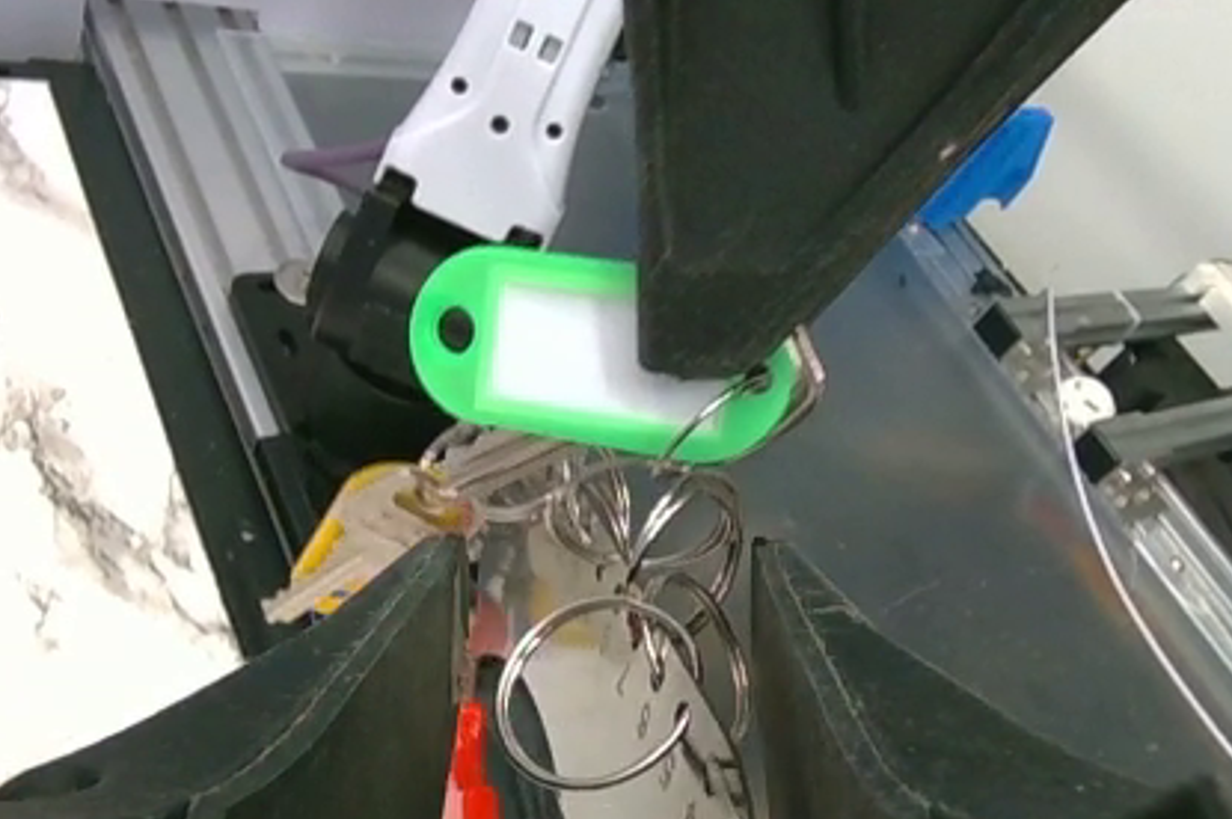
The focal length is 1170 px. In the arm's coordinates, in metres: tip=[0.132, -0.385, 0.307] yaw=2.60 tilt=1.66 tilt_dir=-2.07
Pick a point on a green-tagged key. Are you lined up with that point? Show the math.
Green-tagged key: at (538, 369)
Spot straight below the gripper: (605, 561)
Error right in the image ≈ -0.016 m
Error up in the image ≈ 0.013 m
Image right, in the arm's axes = (cos(yaw), sin(yaw)) = (cos(2.60), sin(2.60)) = (-0.857, 0.516)
Image up, in the arm's axes = (-sin(yaw), cos(yaw)) = (-0.516, -0.857)
Move = error right * image right + error up * image up = -0.016 * (-0.857, 0.516) + 0.013 * (-0.516, -0.857) = (0.007, -0.019) m
New position = tip + move = (0.132, -0.385) + (0.007, -0.019) = (0.139, -0.404) m
Distance to move = sqrt(0.007^2 + (-0.019)^2) = 0.02025 m
Lined up (within 0.02 m)? 0.02025 >= 0.02, so no
